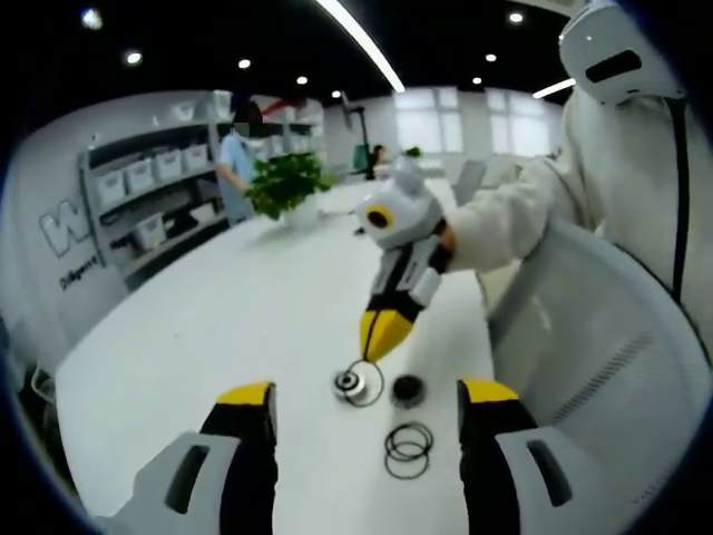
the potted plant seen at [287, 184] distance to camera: 77.6 cm
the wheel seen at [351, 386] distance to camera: 25.4 cm
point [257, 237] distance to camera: 91.1 cm
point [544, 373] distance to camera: 19.0 cm
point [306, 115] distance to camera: 371.4 cm
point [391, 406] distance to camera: 24.1 cm
